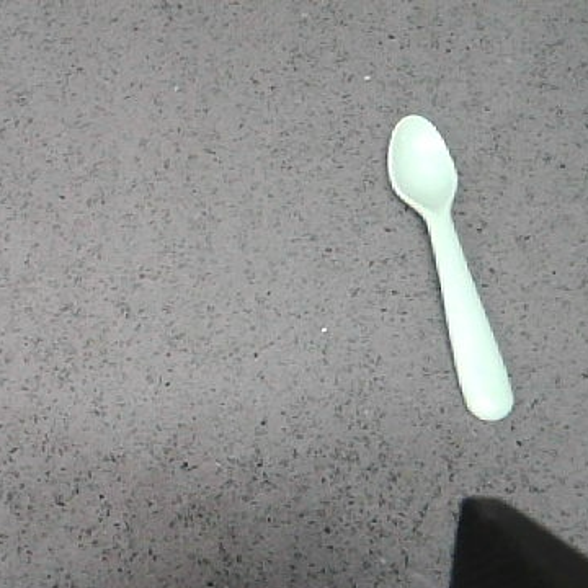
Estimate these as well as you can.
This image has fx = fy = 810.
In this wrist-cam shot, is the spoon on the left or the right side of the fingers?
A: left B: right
B
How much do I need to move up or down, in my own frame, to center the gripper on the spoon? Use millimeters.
9mm up.
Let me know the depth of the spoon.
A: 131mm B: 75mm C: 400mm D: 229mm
C
